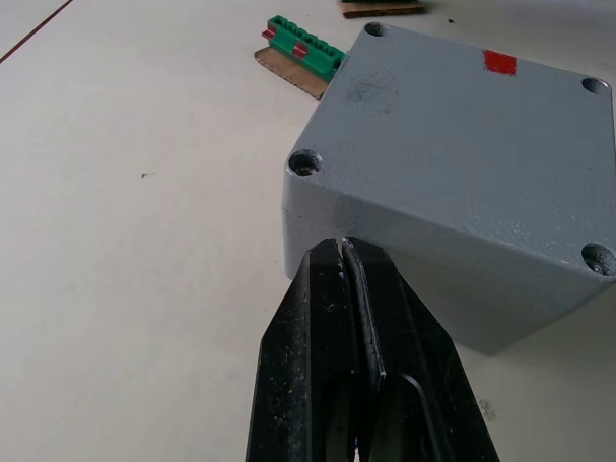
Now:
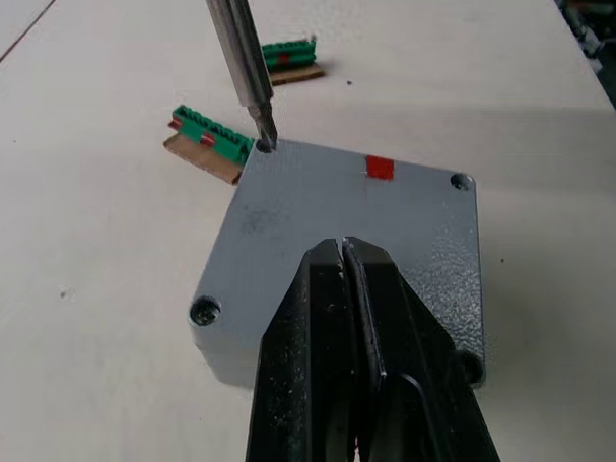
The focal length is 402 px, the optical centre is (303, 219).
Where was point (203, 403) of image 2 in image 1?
[268, 295]
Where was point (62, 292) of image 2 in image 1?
[143, 173]
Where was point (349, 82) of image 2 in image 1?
[451, 21]
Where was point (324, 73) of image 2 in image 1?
[425, 10]
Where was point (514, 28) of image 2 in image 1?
out of view
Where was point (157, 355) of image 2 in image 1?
[227, 243]
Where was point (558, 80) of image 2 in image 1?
out of view
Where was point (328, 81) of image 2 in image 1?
[428, 18]
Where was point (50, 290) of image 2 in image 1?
[130, 169]
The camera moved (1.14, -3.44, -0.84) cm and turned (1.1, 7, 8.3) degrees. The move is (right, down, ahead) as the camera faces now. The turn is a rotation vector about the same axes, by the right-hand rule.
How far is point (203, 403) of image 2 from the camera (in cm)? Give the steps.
Match in image 1: (268, 295)
Lens distortion: small
Corrected for the turn = (268, 295) rotated by (-1.1, -7, -8.3) degrees = (230, 312)
Disparity in y = 312 - 403 = -91 px
Pixels from centre = 312 - 219 = 93 px
Depth = (focal length · move down - pixels from centre · move ahead) / disparity = (402 · (-3.44) - 93 · (-0.84)) / (-91) = (-1382.88 - (-78.12)) / (-91) = -1304.76 / (-91) = 14.3 cm
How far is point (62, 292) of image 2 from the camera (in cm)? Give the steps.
Match in image 1: (143, 173)
Lens distortion: small
Corrected for the turn = (143, 173) rotated by (-1.1, -7, -8.3) degrees = (79, 207)
Disparity in y = 207 - 292 = -85 px
Pixels from centre = 207 - 219 = -12 px
Depth = (focal length · move down - pixels from centre · move ahead) / disparity = (402 · (-3.44) - (-12) · (-0.84)) / (-85) = (-1382.88 - 10.08) / (-85) = -1392.96 / (-85) = 16.4 cm
